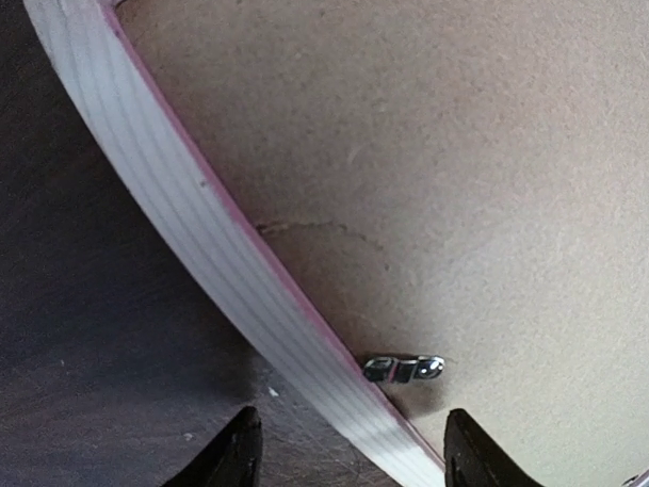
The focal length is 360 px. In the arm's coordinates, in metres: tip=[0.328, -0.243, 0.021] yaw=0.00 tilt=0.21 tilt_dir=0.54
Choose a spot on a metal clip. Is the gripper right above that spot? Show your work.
Metal clip: at (382, 369)
Going straight down, the gripper lands at: (347, 402)
Offset right in the image ~ 0.010 m
Offset up in the image ~ 0.014 m
Image right, in the arm's axes = (cos(yaw), sin(yaw)) = (cos(0.00), sin(0.00)) = (1.000, 0.000)
Image up, in the arm's axes = (-sin(yaw), cos(yaw)) = (0.000, 1.000)
Move = offset right * image right + offset up * image up = 0.010 * (1.000, 0.000) + 0.014 * (0.000, 1.000) = (0.010, 0.014) m
Target = tip + move = (0.328, -0.243) + (0.010, 0.014) = (0.338, -0.229) m
Length of the move = sqrt(0.010**2 + 0.014**2) = 0.017 m
Lined up (within 0.02 m)? 0.017 < 0.02, so yes
